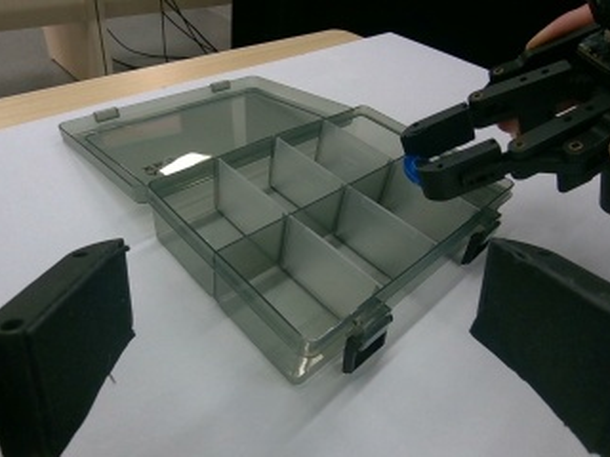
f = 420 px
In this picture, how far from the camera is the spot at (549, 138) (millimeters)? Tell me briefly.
Along the camera's viewing axis, the spot at (549, 138) is 198mm out.
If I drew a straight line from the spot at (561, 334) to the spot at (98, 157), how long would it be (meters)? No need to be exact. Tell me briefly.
Going straight from the spot at (561, 334) to the spot at (98, 157) covers 0.29m.
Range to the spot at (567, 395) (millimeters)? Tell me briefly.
The spot at (567, 395) lies at roughly 78mm from the camera.
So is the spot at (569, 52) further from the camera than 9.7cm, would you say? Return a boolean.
true
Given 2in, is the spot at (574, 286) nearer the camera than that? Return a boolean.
false
